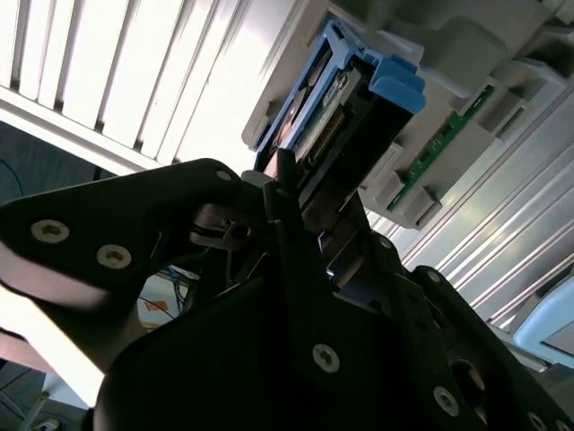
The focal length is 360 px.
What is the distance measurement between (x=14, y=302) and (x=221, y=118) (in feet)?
0.95

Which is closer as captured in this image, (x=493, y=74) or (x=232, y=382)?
(x=232, y=382)

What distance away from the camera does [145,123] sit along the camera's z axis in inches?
13.49

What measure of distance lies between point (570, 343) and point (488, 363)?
453mm

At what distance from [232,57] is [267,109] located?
0.172ft

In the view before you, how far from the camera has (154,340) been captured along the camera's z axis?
0.06m

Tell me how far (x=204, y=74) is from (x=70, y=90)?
129 mm

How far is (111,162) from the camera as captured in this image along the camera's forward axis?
0.36 metres

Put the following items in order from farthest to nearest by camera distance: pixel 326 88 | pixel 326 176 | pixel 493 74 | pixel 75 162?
1. pixel 75 162
2. pixel 493 74
3. pixel 326 88
4. pixel 326 176

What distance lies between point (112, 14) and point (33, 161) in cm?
126.1

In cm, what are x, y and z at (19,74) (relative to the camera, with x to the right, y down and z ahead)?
(-24.6, -12.8, 32.4)

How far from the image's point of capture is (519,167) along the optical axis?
13.63 inches

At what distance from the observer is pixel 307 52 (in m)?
0.29

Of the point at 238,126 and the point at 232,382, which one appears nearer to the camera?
the point at 232,382

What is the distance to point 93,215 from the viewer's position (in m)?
0.08

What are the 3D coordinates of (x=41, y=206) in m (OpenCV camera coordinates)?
(-0.051, -0.002, 0.073)

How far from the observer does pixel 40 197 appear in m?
0.07

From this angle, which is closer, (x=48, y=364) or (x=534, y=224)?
(x=48, y=364)

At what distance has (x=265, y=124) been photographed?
1.053 feet

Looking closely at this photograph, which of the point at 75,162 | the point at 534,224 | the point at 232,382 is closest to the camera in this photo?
the point at 232,382

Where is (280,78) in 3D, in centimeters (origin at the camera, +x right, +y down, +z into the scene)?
(-0.5, -11.6, 30.6)

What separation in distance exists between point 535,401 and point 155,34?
1.111 feet

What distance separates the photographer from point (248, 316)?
0.08m
